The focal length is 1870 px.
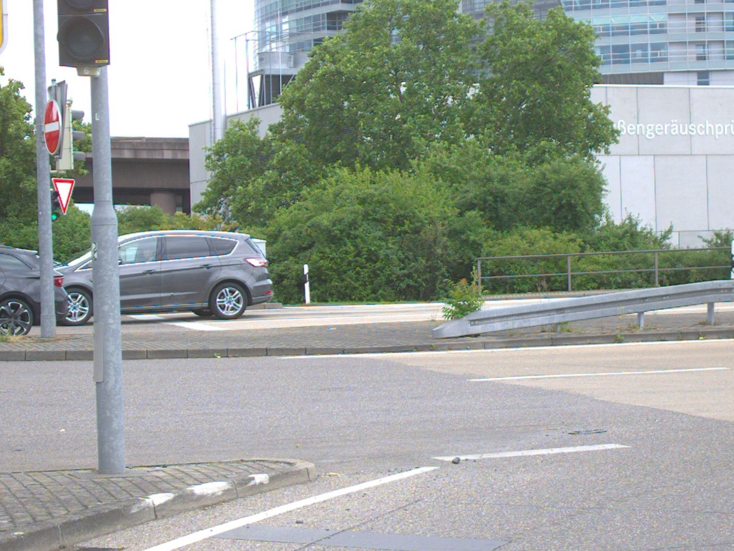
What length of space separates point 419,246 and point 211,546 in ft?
139

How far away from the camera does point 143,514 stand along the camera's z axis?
31.4ft

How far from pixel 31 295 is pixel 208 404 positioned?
38.1 feet

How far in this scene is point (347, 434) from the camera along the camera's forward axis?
1471 centimetres

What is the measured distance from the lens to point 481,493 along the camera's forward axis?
441 inches

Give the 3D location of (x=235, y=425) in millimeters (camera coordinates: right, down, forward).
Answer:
(-1095, 1232, 15563)

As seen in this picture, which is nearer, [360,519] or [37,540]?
[37,540]

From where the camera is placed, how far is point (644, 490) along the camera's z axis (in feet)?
37.5

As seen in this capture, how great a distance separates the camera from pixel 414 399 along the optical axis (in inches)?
696

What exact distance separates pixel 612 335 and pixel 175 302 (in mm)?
10714

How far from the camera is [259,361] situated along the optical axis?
2291 centimetres

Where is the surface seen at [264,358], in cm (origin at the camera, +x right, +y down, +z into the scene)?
(-127, 103, 2315)

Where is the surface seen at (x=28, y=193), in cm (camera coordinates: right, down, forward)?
(-1046, -249, 5758)

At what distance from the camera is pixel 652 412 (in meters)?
16.1

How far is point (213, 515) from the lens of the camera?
10157 mm

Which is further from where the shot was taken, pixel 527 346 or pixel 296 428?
pixel 527 346

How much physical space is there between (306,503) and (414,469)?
6.00 feet

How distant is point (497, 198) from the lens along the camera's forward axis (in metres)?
53.5

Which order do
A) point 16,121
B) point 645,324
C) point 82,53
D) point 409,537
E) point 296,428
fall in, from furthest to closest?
point 16,121 > point 645,324 > point 296,428 > point 82,53 > point 409,537

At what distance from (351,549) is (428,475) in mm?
3129

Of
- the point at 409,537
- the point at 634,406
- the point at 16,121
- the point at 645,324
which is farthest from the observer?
the point at 16,121

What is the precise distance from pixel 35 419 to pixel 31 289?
483 inches

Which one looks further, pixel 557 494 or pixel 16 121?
pixel 16 121
